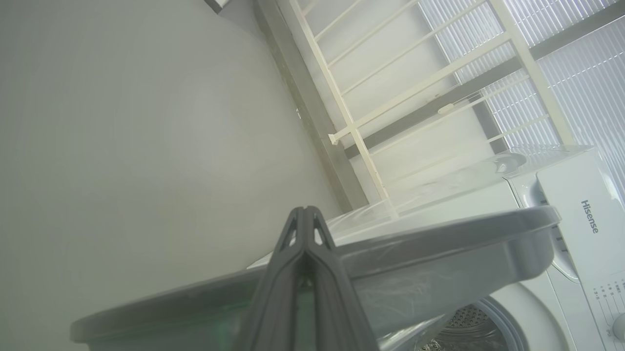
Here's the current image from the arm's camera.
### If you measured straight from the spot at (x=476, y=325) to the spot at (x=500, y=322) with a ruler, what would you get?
About 1.7 inches

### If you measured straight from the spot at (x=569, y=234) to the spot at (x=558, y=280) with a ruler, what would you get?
About 3.0 inches

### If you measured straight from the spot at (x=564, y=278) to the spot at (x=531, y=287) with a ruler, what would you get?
About 2.8 inches

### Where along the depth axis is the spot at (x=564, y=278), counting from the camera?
About 14.5 inches

